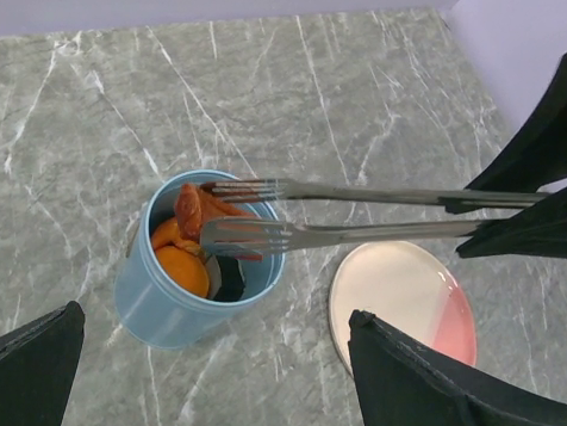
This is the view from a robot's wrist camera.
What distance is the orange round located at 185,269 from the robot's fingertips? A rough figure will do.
0.22 metres, roughly.

